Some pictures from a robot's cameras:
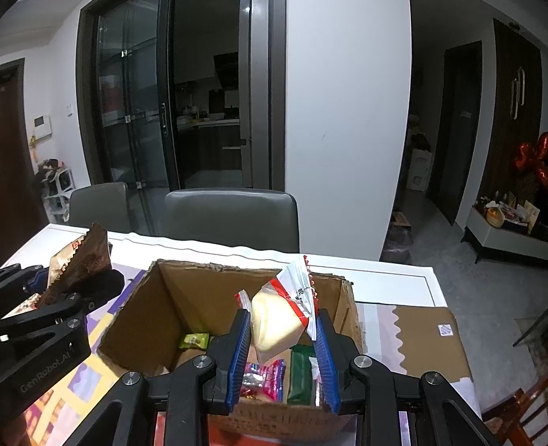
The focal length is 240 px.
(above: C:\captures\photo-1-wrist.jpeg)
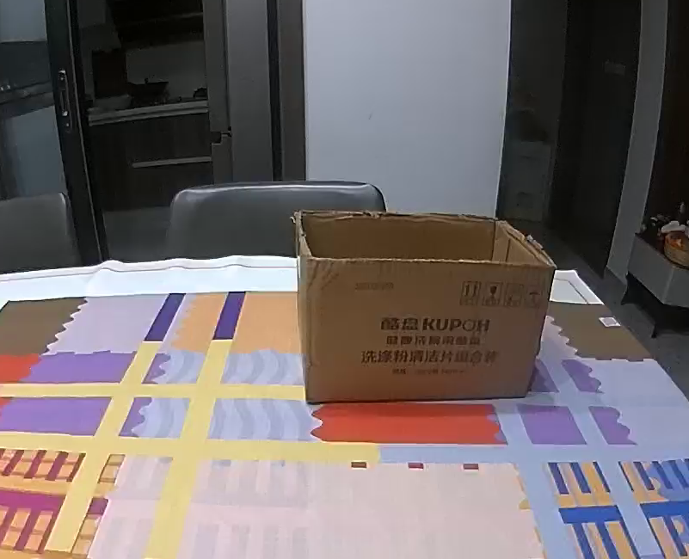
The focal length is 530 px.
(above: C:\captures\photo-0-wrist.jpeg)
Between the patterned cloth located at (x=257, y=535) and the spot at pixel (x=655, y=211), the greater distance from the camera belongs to the spot at pixel (x=655, y=211).
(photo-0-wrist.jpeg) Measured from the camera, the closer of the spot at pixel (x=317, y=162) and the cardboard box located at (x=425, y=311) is the cardboard box located at (x=425, y=311).
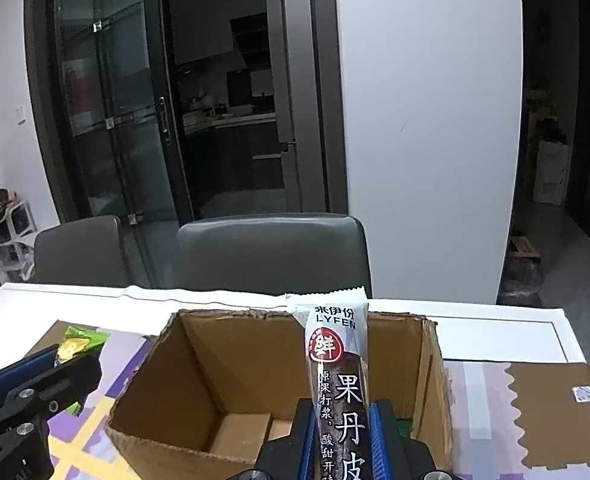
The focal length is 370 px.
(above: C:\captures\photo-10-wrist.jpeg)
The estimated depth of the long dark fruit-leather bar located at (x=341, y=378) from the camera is 11.1 cm.
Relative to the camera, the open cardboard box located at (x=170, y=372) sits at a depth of 31.3 cm.
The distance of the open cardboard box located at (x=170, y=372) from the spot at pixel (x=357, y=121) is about 108.2 cm.
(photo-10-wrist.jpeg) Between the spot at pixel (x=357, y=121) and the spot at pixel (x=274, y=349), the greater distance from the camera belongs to the spot at pixel (x=357, y=121).
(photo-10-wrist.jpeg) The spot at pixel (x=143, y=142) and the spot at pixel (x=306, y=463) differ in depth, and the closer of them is the spot at pixel (x=306, y=463).
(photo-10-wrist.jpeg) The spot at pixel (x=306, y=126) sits 145.7 cm from the camera.
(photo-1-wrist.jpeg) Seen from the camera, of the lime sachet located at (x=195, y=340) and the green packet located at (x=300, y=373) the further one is the lime sachet.
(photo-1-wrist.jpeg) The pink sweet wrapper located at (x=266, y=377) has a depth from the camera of 26.3 cm.
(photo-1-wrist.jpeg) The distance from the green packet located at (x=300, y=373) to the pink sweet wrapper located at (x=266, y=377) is 4.4 cm.
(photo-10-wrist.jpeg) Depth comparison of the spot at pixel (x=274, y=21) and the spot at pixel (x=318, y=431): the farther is the spot at pixel (x=274, y=21).
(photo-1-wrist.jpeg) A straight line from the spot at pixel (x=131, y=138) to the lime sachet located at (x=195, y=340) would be 163.9 cm long.
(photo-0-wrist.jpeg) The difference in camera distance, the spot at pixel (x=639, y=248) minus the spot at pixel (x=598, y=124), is -55.2 cm.
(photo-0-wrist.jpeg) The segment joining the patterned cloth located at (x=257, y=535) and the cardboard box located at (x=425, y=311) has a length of 24.3 cm.
